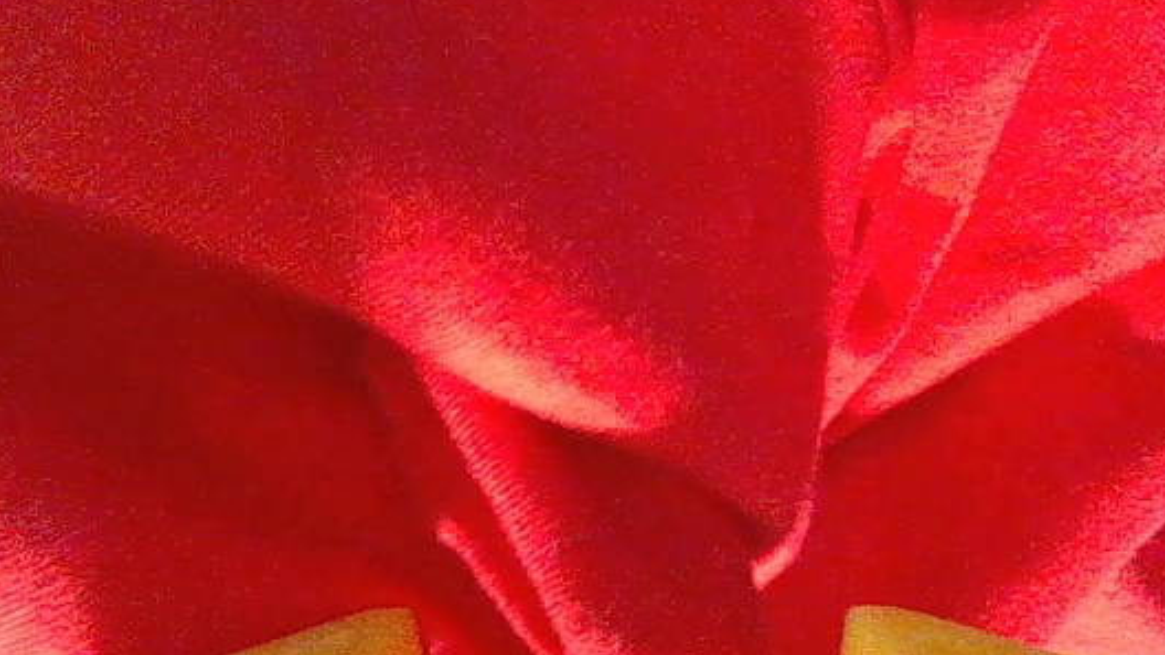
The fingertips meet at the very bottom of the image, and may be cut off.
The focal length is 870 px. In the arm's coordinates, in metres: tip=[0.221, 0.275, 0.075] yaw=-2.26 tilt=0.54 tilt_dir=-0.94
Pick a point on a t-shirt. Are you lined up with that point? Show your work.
T-shirt: pixel (464, 124)
Going straight down, the gripper lands at: (631, 651)
Error right in the picture ~ -0.017 m
Error up in the picture ~ 0.053 m
Picture right, in the arm's axes = (cos(yaw), sin(yaw)) = (cos(-2.26), sin(-2.26)) = (-0.636, -0.772)
Picture up, in the arm's axes = (-sin(yaw), cos(yaw)) = (0.772, -0.636)
Move = error right * picture right + error up * picture up = -0.017 * (-0.636, -0.772) + 0.053 * (0.772, -0.636) = (0.052, -0.021) m
New position = tip + move = (0.221, 0.275) + (0.052, -0.021) = (0.273, 0.254) m
Distance to move = sqrt(0.052**2 + (-0.021)**2) = 0.056 m
Lined up (within 0.02 m)? 0.056 >= 0.02, so no
